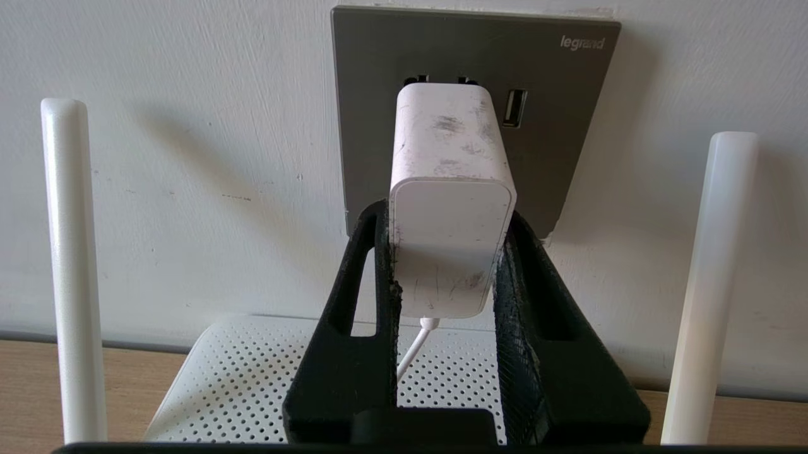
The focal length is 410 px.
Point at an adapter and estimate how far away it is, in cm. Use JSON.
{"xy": [452, 188], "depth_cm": 9.3}
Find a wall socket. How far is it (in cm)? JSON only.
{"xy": [555, 157], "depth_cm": 14.4}
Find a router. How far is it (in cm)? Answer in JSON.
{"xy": [239, 379], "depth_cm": 19.3}
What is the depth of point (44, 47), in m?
0.139
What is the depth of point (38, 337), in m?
0.232
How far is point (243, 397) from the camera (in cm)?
18.6
